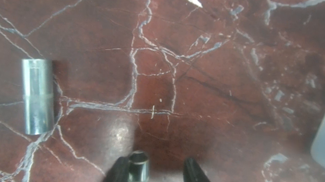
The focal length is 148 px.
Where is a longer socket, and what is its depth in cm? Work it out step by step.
Pixel: (37, 96)
Endpoints: (36, 59), (40, 134)
Apparent size = √((40 - 36)² + (134 - 59)²) = 75 px
Physical size ≈ 4.8 cm
Distance from the camera = focal length × physical size / apparent size = 148 × 4.8 / 75 = 9.5 cm
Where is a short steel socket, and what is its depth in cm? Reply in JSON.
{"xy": [138, 178], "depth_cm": 10.5}
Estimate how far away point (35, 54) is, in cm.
11.2
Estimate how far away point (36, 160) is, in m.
0.117
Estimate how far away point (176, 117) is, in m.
0.109
